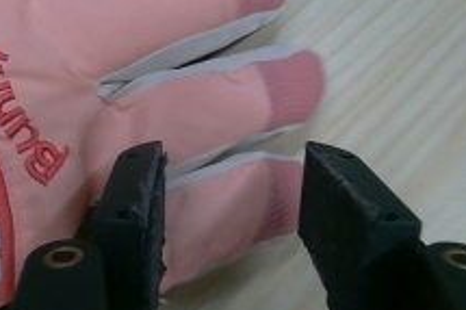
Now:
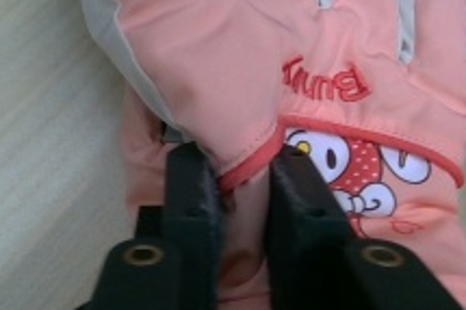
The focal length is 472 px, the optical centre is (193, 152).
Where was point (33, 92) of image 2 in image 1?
hidden
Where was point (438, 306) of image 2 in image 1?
on the gripper
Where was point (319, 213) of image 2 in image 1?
on the gripper
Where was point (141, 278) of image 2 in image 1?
on the gripper
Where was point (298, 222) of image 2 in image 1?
on the gripper
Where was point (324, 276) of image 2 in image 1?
on the gripper
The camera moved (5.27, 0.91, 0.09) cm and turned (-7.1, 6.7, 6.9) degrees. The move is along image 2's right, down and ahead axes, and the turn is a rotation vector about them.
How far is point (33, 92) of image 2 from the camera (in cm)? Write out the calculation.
In image 1: hidden, so can't triangulate
Estimated depth ~ 13.9 cm
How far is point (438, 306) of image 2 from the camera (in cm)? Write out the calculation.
In image 1: it moves with the camera, so can't triangulate
Estimated depth ~ 5.9 cm
